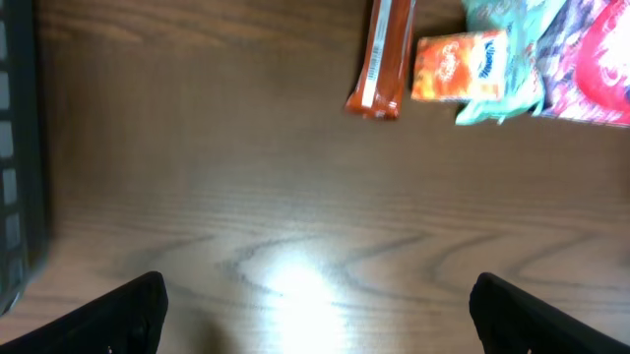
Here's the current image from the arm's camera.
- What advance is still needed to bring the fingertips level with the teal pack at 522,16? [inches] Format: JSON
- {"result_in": 8.9}
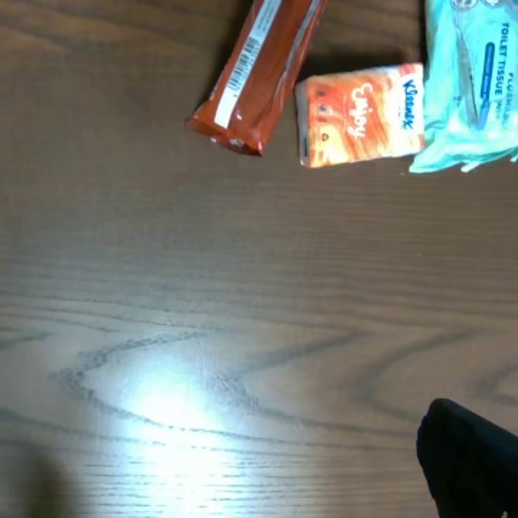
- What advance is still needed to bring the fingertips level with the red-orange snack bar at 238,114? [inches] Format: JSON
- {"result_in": 8.8}
